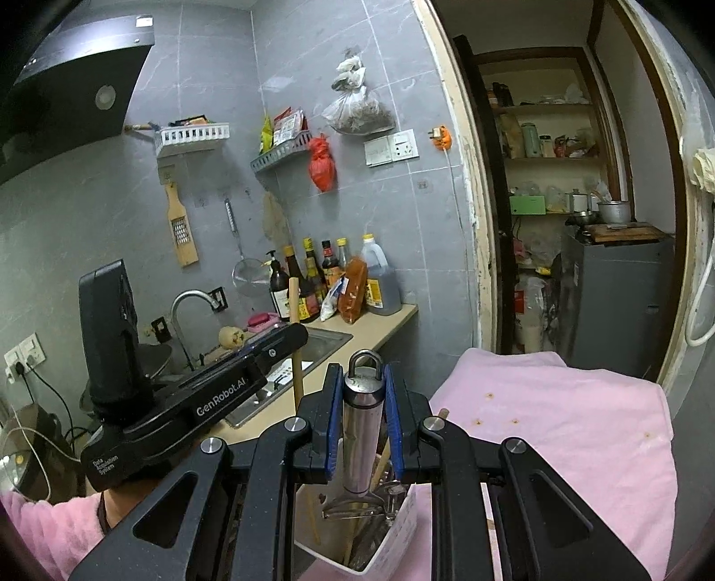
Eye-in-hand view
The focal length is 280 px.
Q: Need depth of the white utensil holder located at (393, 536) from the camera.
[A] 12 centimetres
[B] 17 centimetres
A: [B] 17 centimetres
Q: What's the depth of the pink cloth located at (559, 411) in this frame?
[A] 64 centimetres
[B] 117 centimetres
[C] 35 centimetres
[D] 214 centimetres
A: [C] 35 centimetres
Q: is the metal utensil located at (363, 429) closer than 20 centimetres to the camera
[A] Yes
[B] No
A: [A] Yes
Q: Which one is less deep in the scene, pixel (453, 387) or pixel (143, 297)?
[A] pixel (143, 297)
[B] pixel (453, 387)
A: [B] pixel (453, 387)
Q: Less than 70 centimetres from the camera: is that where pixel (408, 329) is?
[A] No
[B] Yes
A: [A] No
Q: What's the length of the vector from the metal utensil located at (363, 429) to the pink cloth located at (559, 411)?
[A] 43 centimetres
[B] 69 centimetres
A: [A] 43 centimetres
